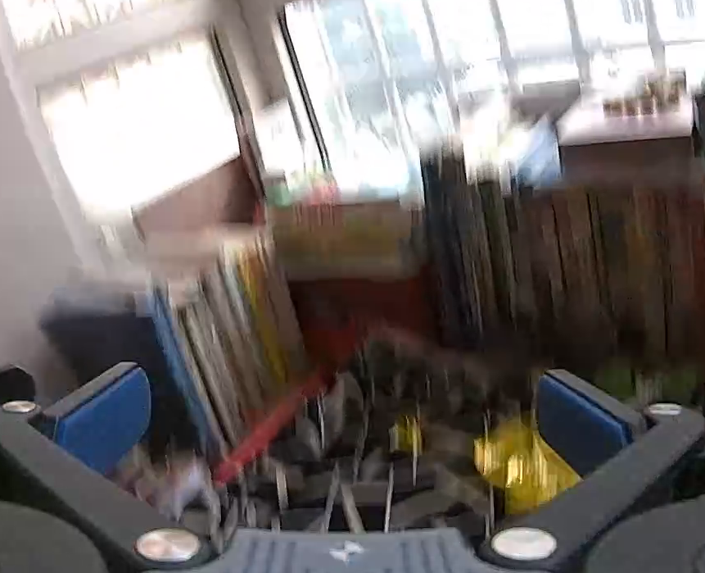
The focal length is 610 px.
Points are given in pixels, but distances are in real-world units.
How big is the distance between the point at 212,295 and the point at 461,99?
0.514 meters

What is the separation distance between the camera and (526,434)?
24.04 inches

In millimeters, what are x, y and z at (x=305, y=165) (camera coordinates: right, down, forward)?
(-81, -206, 1022)

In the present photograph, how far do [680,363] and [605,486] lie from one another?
0.698 meters

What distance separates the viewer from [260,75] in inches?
40.90

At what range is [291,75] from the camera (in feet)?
3.368

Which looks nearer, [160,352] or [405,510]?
[405,510]

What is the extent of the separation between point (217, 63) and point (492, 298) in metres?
0.637

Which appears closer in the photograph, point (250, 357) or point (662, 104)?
point (662, 104)

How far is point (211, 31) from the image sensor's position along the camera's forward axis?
3.209 feet

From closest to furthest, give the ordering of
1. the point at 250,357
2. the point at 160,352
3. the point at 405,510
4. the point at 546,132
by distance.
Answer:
the point at 405,510, the point at 160,352, the point at 546,132, the point at 250,357

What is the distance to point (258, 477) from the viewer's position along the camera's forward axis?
65.4cm

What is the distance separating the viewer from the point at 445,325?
804mm

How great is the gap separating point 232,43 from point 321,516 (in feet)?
2.581

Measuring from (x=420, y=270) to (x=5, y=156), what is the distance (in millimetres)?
562

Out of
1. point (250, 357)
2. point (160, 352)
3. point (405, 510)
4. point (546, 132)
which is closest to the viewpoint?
point (405, 510)

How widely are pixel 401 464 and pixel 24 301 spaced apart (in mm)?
523

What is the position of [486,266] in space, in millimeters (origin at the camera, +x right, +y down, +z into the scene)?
(166, -24, 743)

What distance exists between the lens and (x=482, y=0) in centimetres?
84.6

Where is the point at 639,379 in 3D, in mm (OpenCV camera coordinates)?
(314, 108, 613)

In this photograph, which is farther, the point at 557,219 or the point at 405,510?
the point at 557,219

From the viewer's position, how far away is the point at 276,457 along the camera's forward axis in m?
0.675

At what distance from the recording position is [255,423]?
82.5cm
